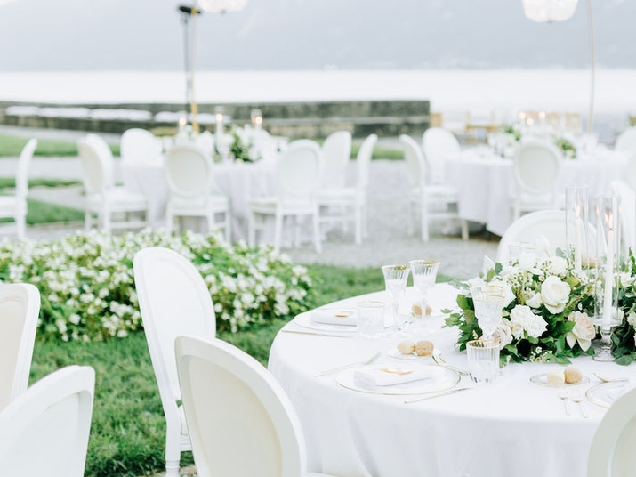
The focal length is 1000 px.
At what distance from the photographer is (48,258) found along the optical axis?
22.0 feet

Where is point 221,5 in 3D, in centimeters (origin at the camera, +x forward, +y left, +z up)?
(1115, 105, 258)

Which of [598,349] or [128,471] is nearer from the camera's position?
[598,349]

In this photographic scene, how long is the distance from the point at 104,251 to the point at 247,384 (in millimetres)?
4586

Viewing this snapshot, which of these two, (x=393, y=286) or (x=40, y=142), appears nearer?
(x=393, y=286)

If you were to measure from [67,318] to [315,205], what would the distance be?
10.7 ft

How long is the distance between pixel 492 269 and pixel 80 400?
4.44ft

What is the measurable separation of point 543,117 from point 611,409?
318 inches

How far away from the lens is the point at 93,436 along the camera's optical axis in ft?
15.2

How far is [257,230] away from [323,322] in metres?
6.30

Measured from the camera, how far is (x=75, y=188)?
46.0 feet

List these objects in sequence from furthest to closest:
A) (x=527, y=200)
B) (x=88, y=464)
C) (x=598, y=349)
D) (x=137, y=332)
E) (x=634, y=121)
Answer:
(x=634, y=121) → (x=527, y=200) → (x=137, y=332) → (x=88, y=464) → (x=598, y=349)

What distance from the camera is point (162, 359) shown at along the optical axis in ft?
11.2

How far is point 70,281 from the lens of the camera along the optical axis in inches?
253

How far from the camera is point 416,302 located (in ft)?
10.5

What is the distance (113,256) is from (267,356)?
1437 mm

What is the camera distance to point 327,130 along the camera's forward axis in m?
19.3

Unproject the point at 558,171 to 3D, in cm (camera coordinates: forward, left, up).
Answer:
(867, -212, 59)

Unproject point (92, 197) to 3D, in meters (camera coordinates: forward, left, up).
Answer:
(9.41, 2.03, 0.39)

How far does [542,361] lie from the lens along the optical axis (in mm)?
2854

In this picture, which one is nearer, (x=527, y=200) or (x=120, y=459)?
(x=120, y=459)

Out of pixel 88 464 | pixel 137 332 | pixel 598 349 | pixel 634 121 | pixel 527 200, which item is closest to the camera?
pixel 598 349

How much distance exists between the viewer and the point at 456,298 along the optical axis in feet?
9.91
